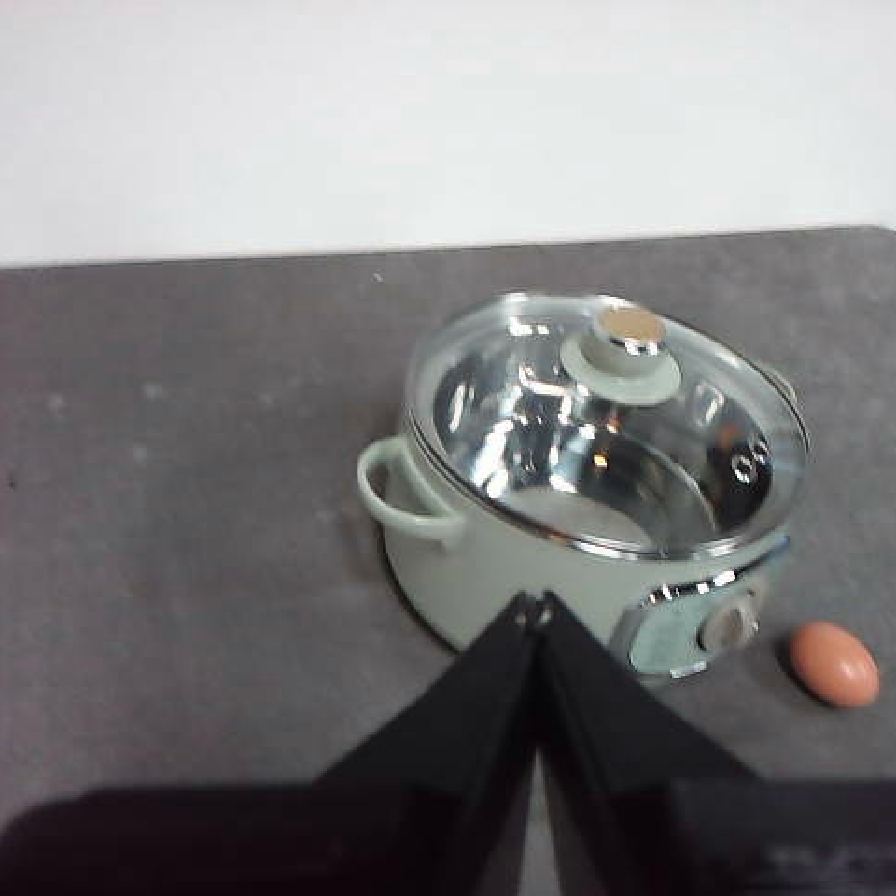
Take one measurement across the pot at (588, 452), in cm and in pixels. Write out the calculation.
Actual size ≈ 23.1 cm
Opposite edges: (369, 446), (788, 510)
Size in the image = √((788 - 369)² + (510 - 446)²) = 424 px
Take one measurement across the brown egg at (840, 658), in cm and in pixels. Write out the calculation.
Actual size ≈ 4.4 cm
Opposite edges: (811, 689), (859, 640)
Size in the image = √((859 - 811)² + (689 - 640)²) = 69 px
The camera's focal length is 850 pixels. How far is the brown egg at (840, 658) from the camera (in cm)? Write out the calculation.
Depth = focal length · actual size / size in the image = 850 · 4.4 / 69 = 54.2 cm
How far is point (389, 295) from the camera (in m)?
0.81
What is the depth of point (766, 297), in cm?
94.8
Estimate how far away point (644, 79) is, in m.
0.89
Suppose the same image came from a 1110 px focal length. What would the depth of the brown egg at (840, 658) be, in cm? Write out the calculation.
Depth = focal length · actual size / size in the image = 1110 · 4.4 / 69 = 70.8 cm
